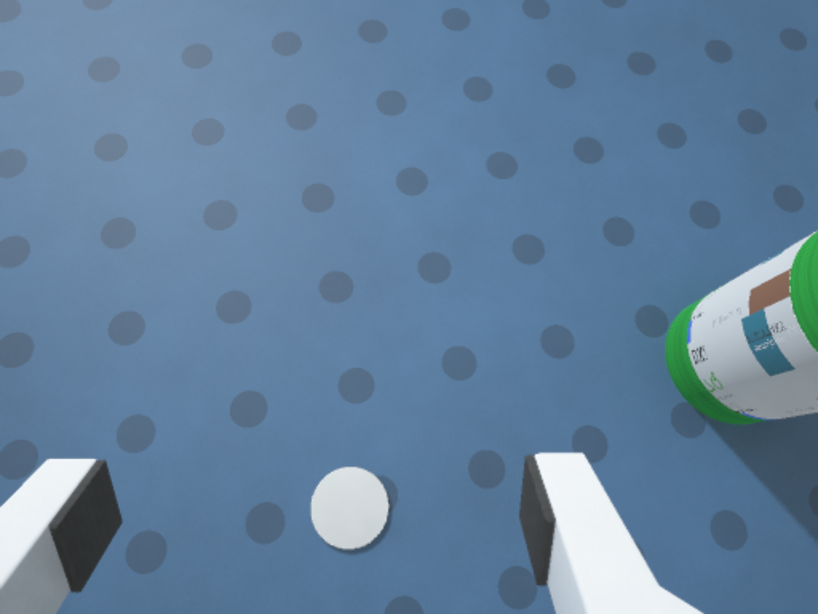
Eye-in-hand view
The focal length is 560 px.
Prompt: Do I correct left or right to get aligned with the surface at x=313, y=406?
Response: Left.

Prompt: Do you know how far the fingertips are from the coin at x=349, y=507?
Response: 8.0 cm.

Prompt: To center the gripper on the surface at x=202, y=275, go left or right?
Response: Left.

